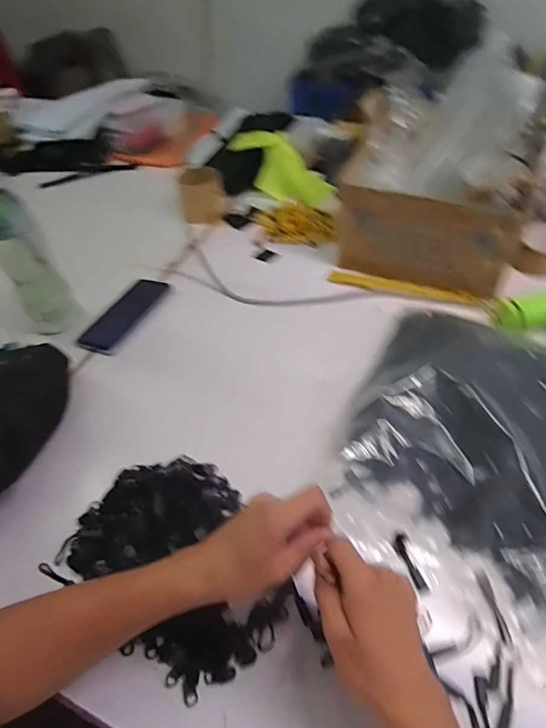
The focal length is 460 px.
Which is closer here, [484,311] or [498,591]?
[498,591]

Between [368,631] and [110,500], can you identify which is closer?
[368,631]

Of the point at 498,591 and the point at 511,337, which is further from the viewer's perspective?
the point at 511,337

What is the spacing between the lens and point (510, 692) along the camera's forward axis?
37.3cm

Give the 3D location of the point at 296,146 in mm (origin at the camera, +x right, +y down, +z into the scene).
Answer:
(52, -483, 1029)

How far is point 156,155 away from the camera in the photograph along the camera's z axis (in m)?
1.08

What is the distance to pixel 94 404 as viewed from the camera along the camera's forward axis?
0.63 meters

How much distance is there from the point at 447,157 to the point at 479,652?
0.61 meters

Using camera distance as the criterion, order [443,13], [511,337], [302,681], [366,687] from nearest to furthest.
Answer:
1. [366,687]
2. [302,681]
3. [511,337]
4. [443,13]

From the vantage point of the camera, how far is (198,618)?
0.42 m

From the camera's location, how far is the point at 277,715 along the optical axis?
1.224 feet

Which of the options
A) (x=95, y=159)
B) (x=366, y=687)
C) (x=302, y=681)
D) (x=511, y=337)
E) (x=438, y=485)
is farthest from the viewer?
(x=95, y=159)

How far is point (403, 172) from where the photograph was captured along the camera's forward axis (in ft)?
2.24

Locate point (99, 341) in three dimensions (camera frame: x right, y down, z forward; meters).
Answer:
(-0.251, -0.033, 0.670)

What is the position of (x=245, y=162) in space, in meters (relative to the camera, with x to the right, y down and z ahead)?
(-0.060, -0.443, 1.014)

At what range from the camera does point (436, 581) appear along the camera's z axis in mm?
435

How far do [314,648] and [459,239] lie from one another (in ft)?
1.73

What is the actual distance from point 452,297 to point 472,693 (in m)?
0.50

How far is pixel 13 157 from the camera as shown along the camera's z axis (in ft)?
3.57

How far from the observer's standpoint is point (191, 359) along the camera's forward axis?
680 mm

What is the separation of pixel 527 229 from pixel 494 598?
54.3 centimetres

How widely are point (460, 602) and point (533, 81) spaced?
722 millimetres

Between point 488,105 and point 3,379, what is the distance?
755mm
